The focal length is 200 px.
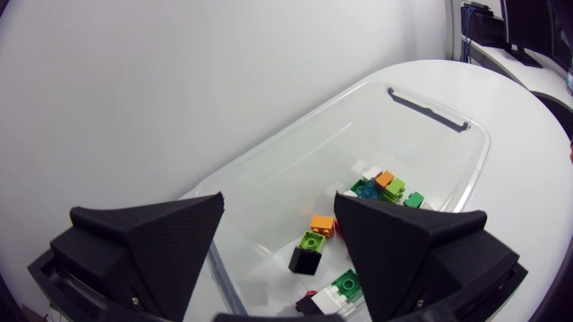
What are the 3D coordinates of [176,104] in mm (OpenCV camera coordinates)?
(-210, -87, 378)

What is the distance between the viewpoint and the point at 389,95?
0.775 feet

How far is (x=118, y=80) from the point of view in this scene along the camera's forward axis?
0.29m

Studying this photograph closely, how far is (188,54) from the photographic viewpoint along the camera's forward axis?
1.132ft

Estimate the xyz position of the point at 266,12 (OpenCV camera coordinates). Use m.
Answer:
(-0.026, -0.297, 0.380)

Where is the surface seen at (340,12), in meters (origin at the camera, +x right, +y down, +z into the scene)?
(0.180, -0.383, 0.473)

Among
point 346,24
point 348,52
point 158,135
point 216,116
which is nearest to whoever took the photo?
point 158,135

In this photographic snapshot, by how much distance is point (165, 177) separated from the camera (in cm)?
43.0

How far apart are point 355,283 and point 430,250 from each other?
0.21m

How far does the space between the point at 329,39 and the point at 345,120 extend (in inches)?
14.43

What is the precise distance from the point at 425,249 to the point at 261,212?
22.2cm

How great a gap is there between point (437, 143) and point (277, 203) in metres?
0.22

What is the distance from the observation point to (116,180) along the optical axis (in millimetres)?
360

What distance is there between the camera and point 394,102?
0.773ft

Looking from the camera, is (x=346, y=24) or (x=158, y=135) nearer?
(x=158, y=135)

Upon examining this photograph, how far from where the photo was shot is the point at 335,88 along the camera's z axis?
23.31 inches

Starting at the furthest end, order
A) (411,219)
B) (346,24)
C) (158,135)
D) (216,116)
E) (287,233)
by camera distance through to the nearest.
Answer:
(346,24), (216,116), (158,135), (287,233), (411,219)

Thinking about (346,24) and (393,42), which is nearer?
(346,24)

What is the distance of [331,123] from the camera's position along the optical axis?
0.801ft

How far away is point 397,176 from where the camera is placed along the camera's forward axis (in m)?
0.32

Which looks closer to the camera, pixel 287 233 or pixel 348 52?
pixel 287 233

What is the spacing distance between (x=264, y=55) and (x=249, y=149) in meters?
0.24

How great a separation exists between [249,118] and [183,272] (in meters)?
0.44
